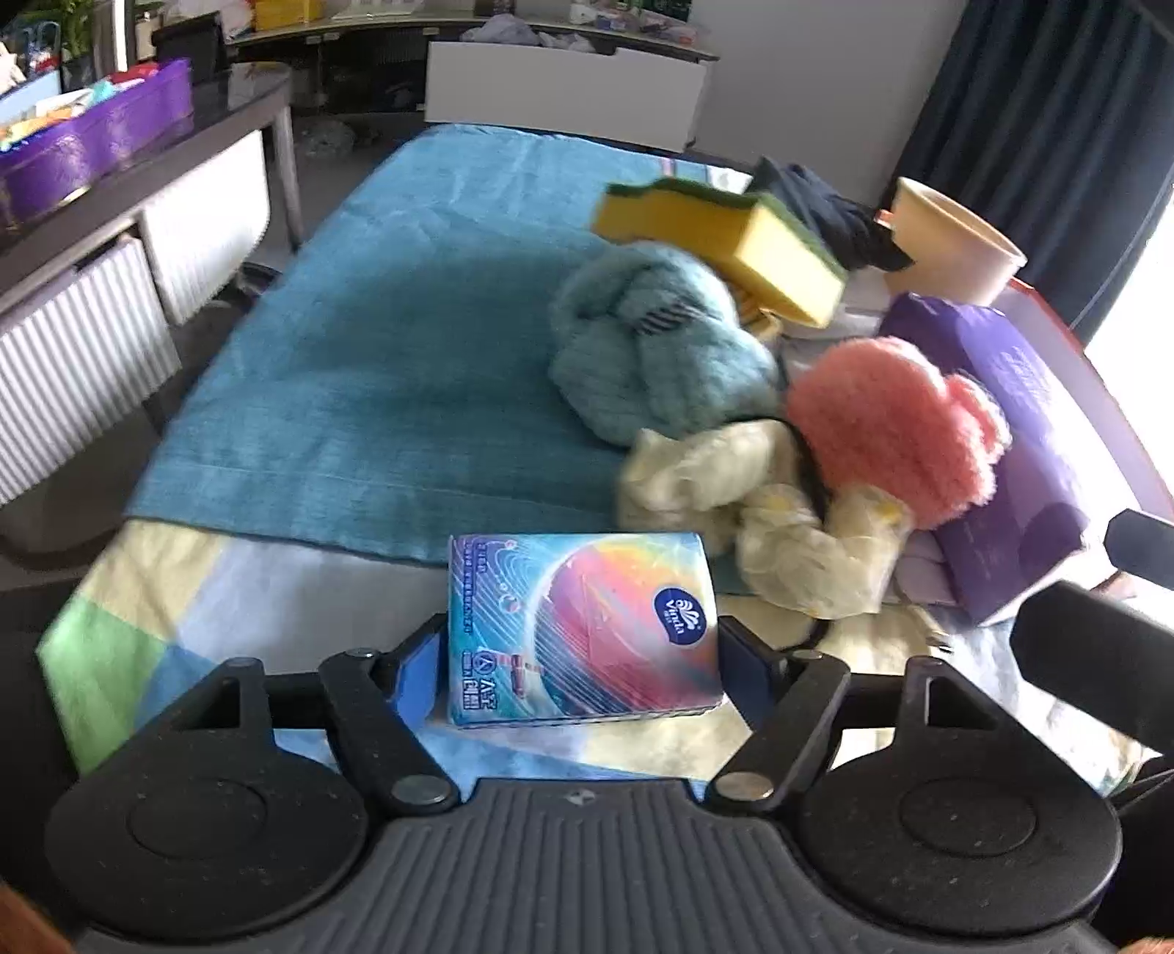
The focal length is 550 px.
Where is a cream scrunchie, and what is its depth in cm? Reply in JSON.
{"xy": [770, 528], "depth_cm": 15.9}
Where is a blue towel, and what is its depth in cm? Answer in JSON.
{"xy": [381, 367], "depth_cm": 21.8}
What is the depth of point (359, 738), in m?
0.068
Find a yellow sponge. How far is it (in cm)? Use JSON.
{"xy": [726, 242], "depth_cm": 17.0}
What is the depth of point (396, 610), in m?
0.161
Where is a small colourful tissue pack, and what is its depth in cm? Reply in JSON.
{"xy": [580, 631], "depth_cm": 13.1}
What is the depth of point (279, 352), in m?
0.215
